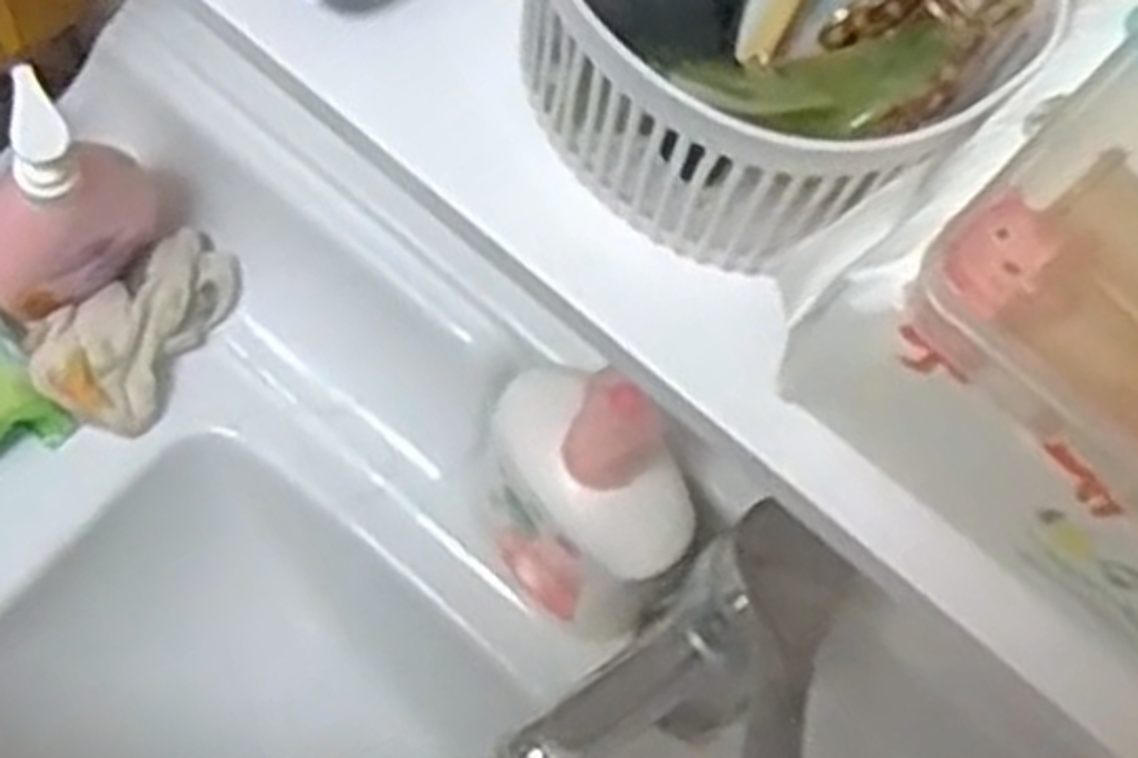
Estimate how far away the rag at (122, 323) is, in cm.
76.8
